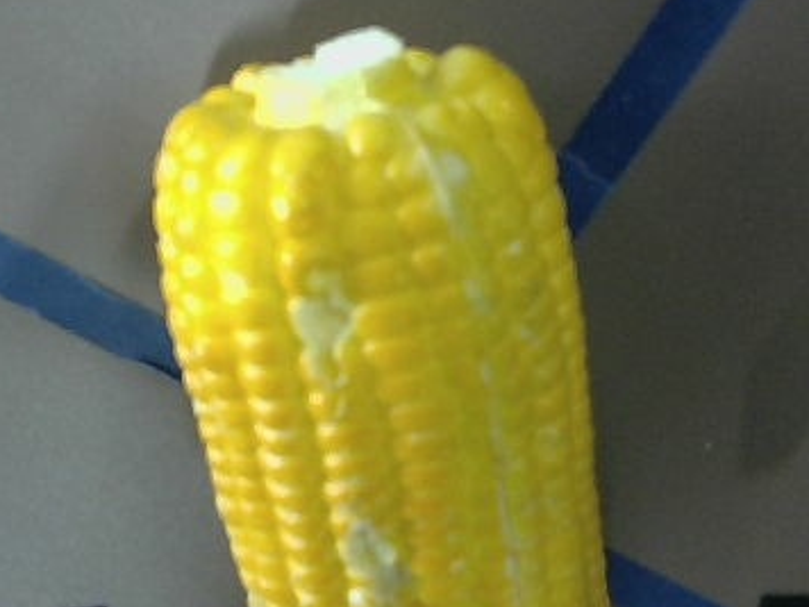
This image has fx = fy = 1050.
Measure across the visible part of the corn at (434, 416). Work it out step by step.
Physical size ≈ 4.9 cm
Endpoints: (208, 454), (587, 391)
Size in pixels = √((587 − 208)² + (454 − 391)²) = 384 px
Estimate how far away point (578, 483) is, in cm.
13.7
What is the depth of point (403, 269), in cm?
11.4
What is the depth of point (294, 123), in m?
0.117
